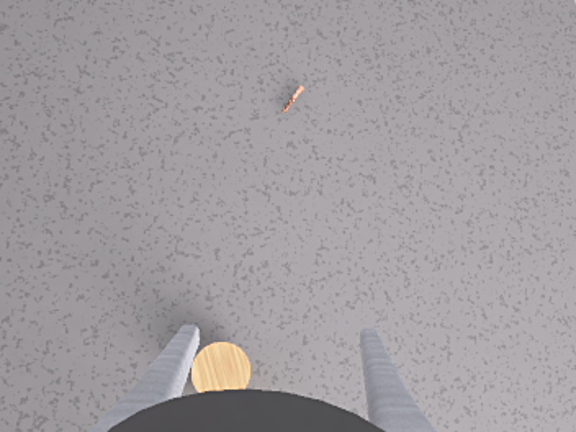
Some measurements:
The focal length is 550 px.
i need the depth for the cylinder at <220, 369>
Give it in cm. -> 32.6 cm.
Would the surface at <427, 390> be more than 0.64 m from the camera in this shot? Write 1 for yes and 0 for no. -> 0
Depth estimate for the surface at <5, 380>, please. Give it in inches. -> 12.8 in.
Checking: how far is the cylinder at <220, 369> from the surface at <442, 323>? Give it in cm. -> 16.3 cm.
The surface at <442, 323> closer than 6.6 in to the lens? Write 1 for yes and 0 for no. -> 0
